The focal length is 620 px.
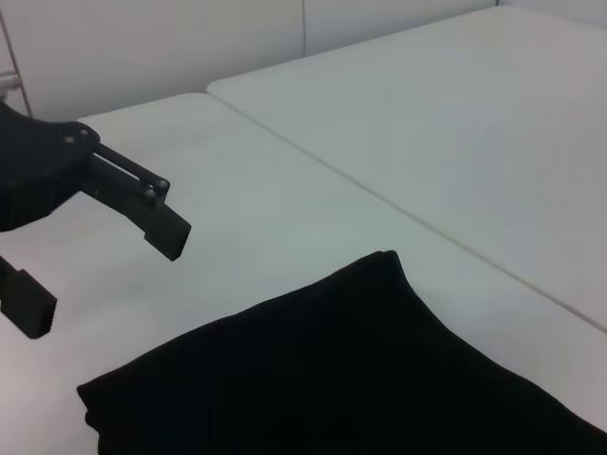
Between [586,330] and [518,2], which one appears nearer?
[586,330]

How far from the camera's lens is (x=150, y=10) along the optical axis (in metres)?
0.751

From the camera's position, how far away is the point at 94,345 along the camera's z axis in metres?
0.410

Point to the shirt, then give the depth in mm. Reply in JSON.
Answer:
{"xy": [367, 393], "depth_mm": 365}

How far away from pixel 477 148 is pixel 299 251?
0.806 feet

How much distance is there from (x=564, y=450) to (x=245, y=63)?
66.6 cm

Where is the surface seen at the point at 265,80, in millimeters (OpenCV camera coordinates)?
(-50, -195, 820)

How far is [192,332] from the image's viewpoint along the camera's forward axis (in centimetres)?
41.3

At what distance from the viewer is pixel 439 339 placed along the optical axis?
15.71 inches

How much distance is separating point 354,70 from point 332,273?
44.3cm

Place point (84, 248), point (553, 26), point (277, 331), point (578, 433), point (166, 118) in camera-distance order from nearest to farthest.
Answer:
point (578, 433)
point (277, 331)
point (84, 248)
point (166, 118)
point (553, 26)

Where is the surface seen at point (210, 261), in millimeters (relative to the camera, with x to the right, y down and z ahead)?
(-72, 27, 483)

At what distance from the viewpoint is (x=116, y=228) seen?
53.1 centimetres

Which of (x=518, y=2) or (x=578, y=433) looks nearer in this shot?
(x=578, y=433)

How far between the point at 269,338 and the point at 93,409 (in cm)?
11.3

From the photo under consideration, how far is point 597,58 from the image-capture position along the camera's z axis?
0.817 metres

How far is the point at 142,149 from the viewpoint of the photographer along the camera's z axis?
66.2 cm

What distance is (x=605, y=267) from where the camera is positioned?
45.6 centimetres
